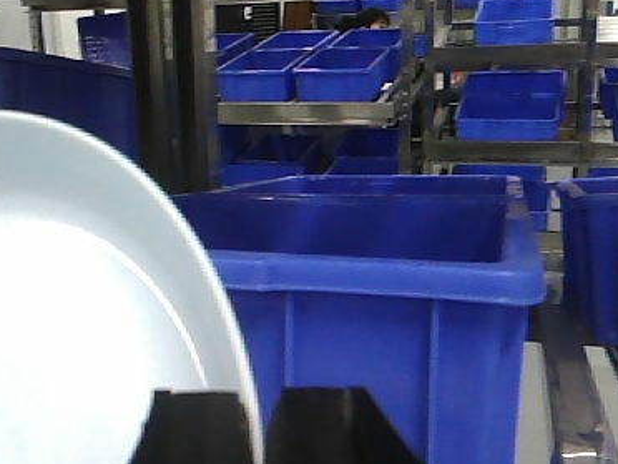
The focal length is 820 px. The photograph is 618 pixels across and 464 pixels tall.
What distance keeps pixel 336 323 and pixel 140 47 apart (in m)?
0.626

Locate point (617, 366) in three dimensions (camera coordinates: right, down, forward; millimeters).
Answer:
(306, 134, 848)

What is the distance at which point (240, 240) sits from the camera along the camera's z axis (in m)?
1.038

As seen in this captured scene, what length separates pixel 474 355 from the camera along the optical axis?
16.17 inches

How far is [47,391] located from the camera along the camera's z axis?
15.8cm

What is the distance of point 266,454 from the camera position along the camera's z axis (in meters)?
0.102

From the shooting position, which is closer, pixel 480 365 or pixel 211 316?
pixel 211 316

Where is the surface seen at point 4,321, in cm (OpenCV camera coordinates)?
(-6.1, 1.8, 16.1)

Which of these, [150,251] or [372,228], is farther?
[372,228]

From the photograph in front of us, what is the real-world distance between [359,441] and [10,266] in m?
0.095

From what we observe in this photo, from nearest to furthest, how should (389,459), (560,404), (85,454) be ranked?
1. (389,459)
2. (85,454)
3. (560,404)

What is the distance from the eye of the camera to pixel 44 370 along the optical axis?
159mm

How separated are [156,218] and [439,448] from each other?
0.302 m

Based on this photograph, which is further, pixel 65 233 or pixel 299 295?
pixel 299 295

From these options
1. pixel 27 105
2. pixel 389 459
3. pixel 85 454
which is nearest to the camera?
pixel 389 459

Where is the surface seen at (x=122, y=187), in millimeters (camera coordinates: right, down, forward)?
(-40, -10, 175)

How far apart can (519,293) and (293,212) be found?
65.0cm

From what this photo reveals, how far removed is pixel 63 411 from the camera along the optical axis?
0.516 ft

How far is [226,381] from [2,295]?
0.049m

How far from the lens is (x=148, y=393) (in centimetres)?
17.6

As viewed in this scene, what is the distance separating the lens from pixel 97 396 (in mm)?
161

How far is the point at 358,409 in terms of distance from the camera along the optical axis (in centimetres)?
11.0

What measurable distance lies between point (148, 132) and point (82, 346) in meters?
0.842
